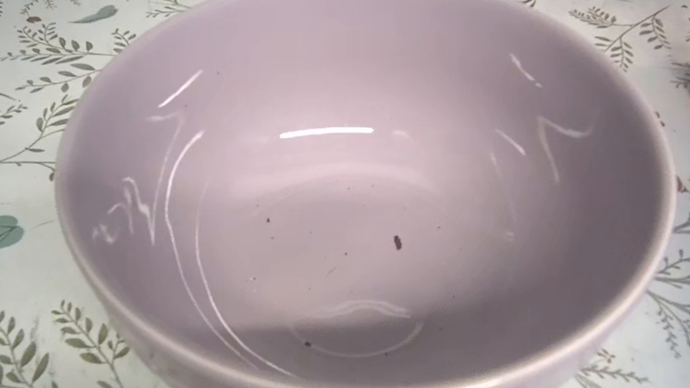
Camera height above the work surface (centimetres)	15.1
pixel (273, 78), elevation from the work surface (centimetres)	4.2
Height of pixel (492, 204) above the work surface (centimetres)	1.5
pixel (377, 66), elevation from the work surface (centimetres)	4.2
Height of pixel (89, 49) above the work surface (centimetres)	0.0
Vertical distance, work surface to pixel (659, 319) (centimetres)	0.0
